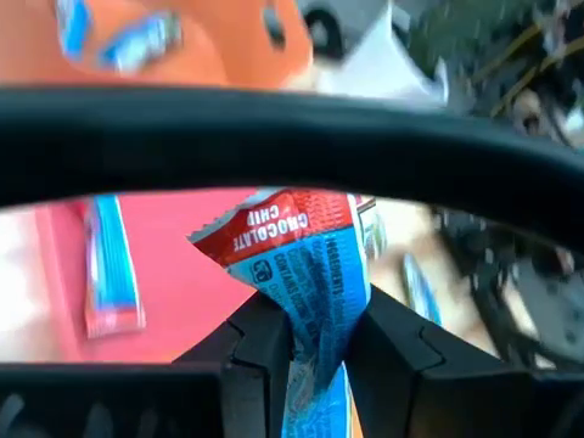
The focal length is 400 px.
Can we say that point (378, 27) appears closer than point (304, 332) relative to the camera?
No

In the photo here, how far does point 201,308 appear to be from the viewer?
34.5 cm

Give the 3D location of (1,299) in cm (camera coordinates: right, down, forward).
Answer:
(-19.2, 5.3, 25.2)

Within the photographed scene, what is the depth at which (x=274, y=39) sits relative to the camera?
0.430m

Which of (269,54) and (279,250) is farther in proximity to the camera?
(269,54)

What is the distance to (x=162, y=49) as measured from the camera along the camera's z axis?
0.414m

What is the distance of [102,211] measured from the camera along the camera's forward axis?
0.291 meters

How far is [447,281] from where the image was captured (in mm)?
657

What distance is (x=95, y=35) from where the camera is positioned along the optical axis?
38.4 cm

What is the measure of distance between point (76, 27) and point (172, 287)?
0.250 m

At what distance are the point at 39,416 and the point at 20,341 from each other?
10.69 inches

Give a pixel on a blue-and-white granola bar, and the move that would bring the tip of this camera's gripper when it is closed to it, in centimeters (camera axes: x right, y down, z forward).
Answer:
(308, 286), offset (-0.4, -0.6, -2.6)

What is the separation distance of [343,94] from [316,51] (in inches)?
4.98

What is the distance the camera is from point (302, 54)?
15.75 inches

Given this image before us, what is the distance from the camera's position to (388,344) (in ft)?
0.220

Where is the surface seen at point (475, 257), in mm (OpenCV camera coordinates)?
(302, 63, 655)

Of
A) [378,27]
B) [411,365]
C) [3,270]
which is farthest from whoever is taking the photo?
[378,27]

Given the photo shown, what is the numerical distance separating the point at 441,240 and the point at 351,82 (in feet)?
1.069
